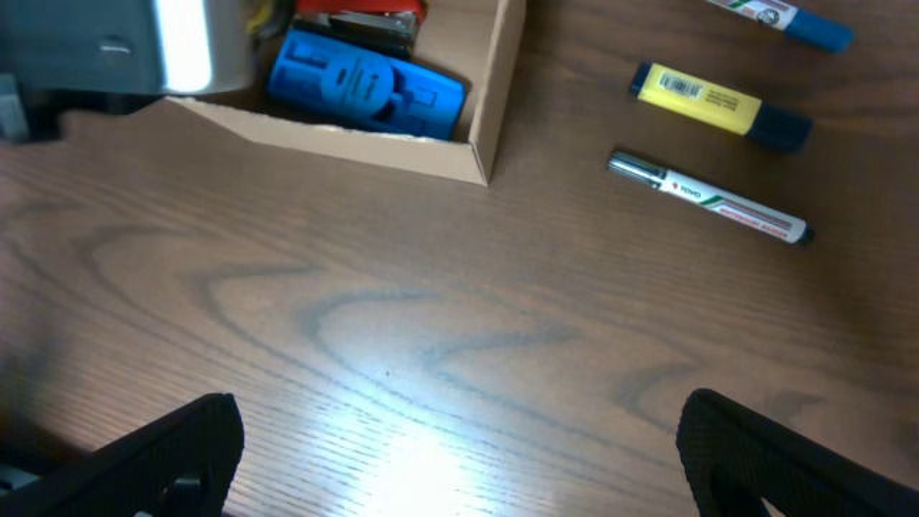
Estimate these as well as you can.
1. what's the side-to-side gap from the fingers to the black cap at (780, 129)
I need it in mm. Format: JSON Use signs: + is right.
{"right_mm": 210}
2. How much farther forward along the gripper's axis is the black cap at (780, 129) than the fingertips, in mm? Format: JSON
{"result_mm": 238}
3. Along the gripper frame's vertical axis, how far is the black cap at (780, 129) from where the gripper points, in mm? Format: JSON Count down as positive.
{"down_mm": -21}
